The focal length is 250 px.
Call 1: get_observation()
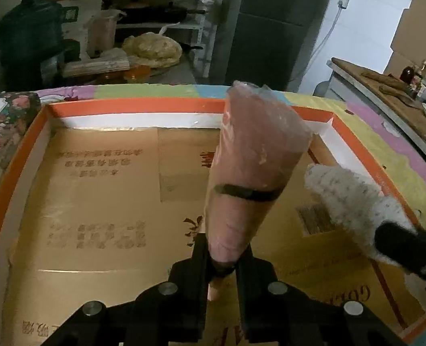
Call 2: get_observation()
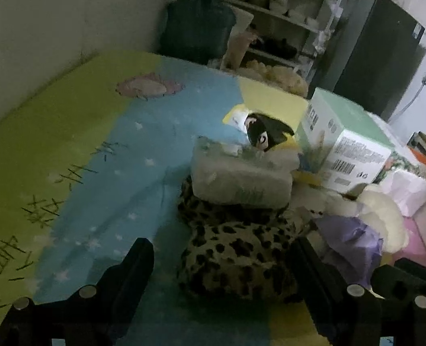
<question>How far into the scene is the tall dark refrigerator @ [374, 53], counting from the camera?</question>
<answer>1443 millimeters</answer>
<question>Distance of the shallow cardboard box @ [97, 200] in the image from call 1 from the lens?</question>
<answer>157 millimeters</answer>
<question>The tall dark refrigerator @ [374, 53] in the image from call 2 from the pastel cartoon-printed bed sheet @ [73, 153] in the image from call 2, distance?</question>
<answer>2072 millimeters</answer>
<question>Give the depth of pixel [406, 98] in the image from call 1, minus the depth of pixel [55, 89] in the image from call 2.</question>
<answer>557 millimeters</answer>
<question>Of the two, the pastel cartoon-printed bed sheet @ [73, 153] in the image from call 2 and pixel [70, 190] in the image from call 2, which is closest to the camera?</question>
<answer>pixel [70, 190] in the image from call 2</answer>
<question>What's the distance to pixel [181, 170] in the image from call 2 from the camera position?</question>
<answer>187 millimeters</answer>
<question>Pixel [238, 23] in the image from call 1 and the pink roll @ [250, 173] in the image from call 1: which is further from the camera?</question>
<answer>pixel [238, 23] in the image from call 1</answer>
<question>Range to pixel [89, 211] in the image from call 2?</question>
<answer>138 millimeters</answer>
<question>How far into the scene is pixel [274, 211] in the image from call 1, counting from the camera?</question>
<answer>175 millimeters</answer>
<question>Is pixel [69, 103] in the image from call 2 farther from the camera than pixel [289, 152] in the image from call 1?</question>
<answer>yes</answer>
